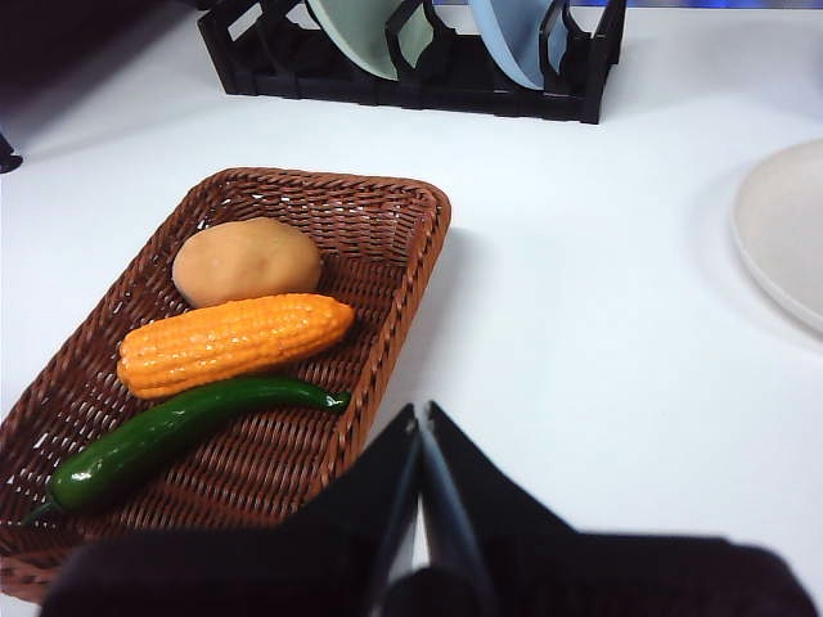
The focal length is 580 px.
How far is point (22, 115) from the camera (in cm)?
68.7
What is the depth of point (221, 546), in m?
0.056
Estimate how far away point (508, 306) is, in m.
0.403
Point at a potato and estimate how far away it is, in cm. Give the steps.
Pixel: (255, 257)
Edges: (172, 270), (316, 250)
Size in the image = √((316 - 172)² + (270 - 250)²) = 145 px
True size ≈ 8.8 cm
Depth = focal length × true size / size in the image = 580 × 8.8 / 145 = 35.2 cm
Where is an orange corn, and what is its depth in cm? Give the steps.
Pixel: (196, 347)
Edges: (118, 369), (348, 307)
Size in the image = √((348 - 118)² + (369 - 307)²) = 238 px
True size ≈ 13.4 cm
Depth = focal length × true size / size in the image = 580 × 13.4 / 238 = 32.7 cm
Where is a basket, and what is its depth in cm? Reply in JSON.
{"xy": [378, 228], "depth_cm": 41.4}
